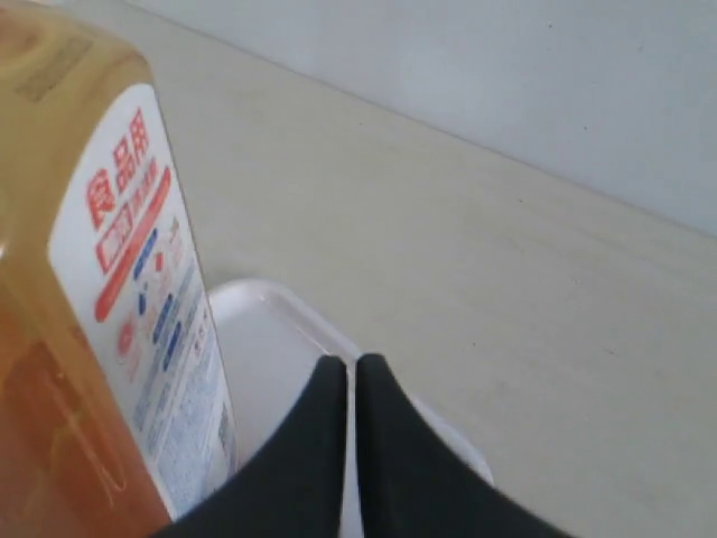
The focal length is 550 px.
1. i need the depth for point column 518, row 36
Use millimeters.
Approx. 437 millimeters.
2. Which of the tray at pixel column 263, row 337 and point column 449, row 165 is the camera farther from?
Point column 449, row 165.
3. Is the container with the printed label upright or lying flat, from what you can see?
It looks upright, though tilted in my view.
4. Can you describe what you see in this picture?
A bottle or carton with orange-brown sides and a white label with red and blue print stands at the left, next to a shallow white tray on a beige surface, with dark gripper fingers at the bottom.
